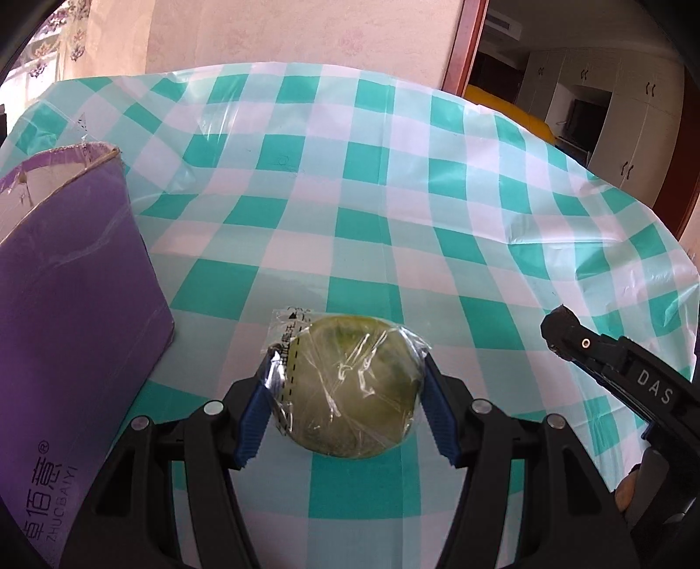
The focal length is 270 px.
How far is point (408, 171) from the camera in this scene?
1.068ft

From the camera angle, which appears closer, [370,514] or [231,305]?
[370,514]

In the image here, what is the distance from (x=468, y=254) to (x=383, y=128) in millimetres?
201

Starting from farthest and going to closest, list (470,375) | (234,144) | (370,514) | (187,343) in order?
(234,144)
(470,375)
(187,343)
(370,514)

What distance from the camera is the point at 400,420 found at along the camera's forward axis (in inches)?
3.74

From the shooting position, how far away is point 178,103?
0.28m

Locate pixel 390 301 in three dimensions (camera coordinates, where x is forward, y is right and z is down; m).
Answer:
(0.204, 0.031, 0.011)

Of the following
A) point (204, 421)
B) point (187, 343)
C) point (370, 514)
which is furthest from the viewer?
point (187, 343)

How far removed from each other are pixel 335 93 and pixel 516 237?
0.32 meters

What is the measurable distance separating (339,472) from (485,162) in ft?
1.32

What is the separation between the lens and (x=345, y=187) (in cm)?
31.6

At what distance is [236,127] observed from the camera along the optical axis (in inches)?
11.90

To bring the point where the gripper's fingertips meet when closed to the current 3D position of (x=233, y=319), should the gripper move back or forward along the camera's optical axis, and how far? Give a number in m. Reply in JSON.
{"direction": "forward", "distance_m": 0.036}

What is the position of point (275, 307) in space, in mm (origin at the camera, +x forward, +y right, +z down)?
(181, -51, 13)

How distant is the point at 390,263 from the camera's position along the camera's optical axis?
0.785ft

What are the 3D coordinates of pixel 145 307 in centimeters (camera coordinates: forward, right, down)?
(11.2, -10.7, 1.0)

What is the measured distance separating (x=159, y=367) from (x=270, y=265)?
0.12 metres

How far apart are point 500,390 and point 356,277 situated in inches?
5.57

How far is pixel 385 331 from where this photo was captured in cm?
10.7

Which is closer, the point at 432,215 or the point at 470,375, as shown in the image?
the point at 470,375

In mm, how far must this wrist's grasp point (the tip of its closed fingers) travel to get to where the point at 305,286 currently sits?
85

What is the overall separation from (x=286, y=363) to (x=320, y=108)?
34.6 cm

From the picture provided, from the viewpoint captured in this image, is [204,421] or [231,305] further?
[231,305]

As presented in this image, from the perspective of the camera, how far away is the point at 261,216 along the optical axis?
261 millimetres

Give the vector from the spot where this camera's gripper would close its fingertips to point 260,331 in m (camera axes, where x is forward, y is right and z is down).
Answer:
(0.034, -0.057, -0.007)

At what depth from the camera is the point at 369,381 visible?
9.7 centimetres

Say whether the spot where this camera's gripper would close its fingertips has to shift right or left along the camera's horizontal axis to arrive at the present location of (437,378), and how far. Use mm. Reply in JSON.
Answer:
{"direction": "right", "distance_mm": 33}
